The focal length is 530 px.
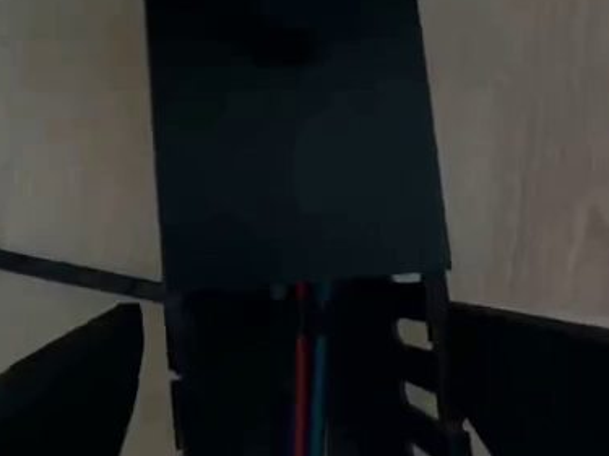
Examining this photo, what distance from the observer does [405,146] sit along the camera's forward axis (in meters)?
0.091

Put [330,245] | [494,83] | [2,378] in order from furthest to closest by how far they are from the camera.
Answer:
[494,83] → [330,245] → [2,378]

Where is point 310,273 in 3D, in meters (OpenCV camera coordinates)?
(0.001, 0.007, 0.086)

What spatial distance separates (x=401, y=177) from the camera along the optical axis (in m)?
0.090

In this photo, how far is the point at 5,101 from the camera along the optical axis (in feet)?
0.438

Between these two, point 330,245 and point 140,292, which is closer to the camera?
point 330,245

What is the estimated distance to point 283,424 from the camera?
0.341 feet

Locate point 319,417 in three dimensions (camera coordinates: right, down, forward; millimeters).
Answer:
(3, 38, 106)

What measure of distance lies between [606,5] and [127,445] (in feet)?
0.600

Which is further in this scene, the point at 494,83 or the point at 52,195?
the point at 494,83

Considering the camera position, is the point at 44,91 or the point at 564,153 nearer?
the point at 44,91

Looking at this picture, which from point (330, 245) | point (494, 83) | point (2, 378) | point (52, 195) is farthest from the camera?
point (494, 83)

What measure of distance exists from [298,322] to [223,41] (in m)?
0.054

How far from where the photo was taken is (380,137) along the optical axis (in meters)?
0.090

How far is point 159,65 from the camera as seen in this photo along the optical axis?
3.34 inches

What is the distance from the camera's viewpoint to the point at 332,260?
0.286 ft

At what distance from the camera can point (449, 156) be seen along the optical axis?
0.151 meters

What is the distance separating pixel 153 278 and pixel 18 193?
4.2 cm

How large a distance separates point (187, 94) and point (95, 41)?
2.89 inches

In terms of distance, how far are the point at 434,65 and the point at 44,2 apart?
0.110 meters

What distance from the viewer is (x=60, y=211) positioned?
0.436ft

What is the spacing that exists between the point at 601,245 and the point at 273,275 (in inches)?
4.37

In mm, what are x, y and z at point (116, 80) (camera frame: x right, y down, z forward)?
(-51, -40, 139)
